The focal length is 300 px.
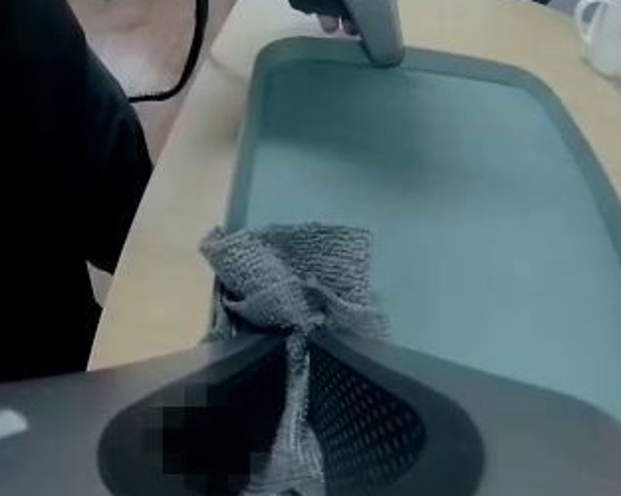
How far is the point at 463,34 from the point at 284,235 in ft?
0.943

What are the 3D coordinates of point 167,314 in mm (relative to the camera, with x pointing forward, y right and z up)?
(120, -60, -29)

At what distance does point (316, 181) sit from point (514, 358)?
0.424 ft

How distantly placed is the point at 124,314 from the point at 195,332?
0.110 feet

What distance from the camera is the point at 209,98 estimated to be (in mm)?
168

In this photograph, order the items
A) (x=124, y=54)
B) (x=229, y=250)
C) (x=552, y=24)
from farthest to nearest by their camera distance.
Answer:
(x=124, y=54) > (x=552, y=24) > (x=229, y=250)

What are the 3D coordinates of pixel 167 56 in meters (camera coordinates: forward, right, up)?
(1.281, -0.771, 0.992)

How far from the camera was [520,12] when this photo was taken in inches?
11.32

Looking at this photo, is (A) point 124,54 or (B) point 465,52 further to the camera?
(A) point 124,54

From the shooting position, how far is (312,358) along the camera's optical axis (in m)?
0.109

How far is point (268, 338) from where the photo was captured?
113 mm

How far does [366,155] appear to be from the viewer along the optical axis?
6.34 inches

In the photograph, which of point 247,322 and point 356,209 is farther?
point 356,209

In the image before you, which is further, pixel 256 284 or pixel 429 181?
pixel 429 181

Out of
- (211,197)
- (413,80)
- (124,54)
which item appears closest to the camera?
(211,197)

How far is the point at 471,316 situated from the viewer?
0.130 m

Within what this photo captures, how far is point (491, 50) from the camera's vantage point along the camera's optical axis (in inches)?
8.97

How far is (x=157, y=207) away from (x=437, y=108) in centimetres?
18.7

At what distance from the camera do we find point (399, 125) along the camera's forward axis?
0.172 m

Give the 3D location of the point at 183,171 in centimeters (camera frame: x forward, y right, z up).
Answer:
(14.6, -6.7, 3.9)

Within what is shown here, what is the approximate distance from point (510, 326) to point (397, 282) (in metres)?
0.060

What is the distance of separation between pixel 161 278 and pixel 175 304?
0.54 inches

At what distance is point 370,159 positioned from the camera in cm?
16.0
